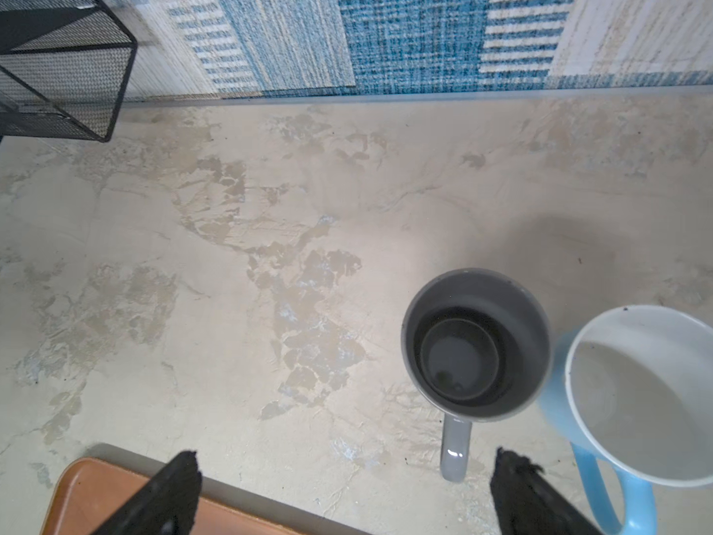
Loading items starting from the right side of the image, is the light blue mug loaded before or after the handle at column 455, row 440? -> Before.
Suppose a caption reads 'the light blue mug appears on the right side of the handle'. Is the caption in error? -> No.
